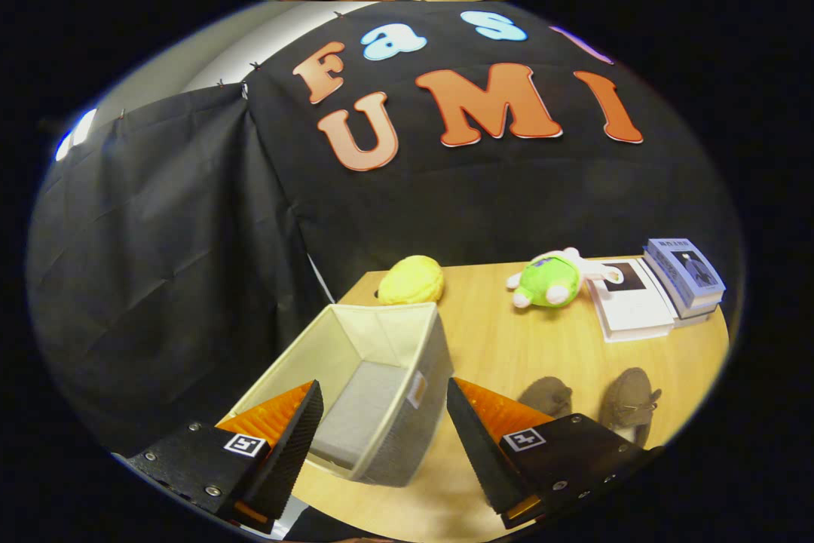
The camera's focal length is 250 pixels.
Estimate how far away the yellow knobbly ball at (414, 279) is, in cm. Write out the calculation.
True size ≈ 14.6 cm
Edges: (381, 282), (442, 277)
Size in the image = √((442 − 381)² + (282 − 277)²) = 61 px
Distance = focal length × true size / size in the image = 250 × 14.6 / 61 = 59.8 cm
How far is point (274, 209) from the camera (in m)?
0.870
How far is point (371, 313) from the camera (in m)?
0.363
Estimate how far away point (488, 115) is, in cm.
48.7
